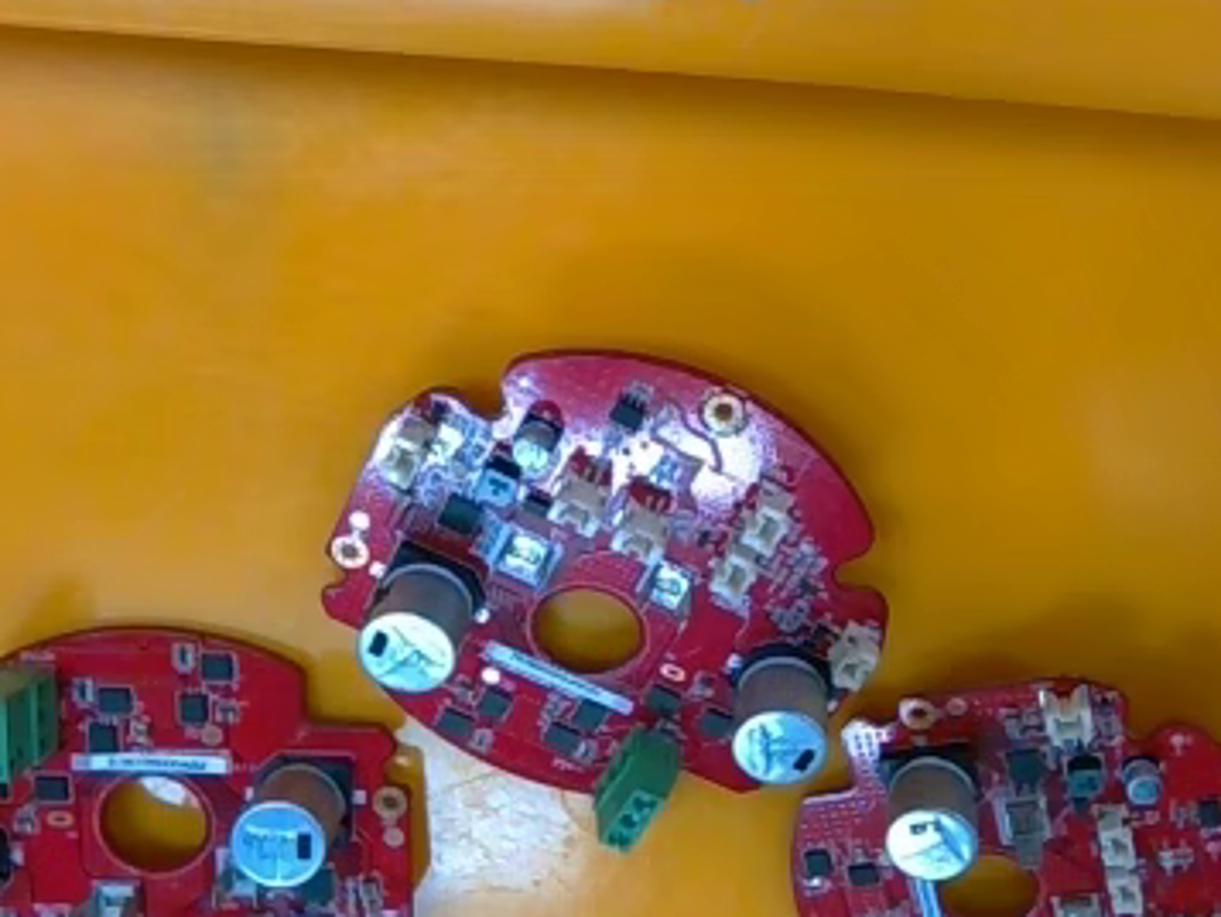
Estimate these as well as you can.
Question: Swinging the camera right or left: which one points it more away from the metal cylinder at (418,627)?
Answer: right

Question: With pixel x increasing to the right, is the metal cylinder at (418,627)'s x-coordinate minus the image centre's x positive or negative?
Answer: negative

